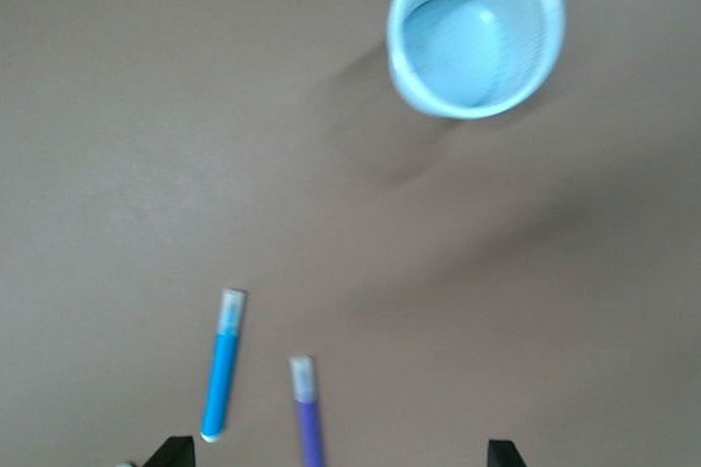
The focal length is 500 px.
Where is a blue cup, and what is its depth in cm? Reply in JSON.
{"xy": [475, 33], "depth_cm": 34.8}
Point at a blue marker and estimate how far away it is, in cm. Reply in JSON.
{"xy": [222, 365], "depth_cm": 40.3}
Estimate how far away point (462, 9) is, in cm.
34.3
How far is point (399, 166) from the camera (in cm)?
37.5
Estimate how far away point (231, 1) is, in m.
0.347
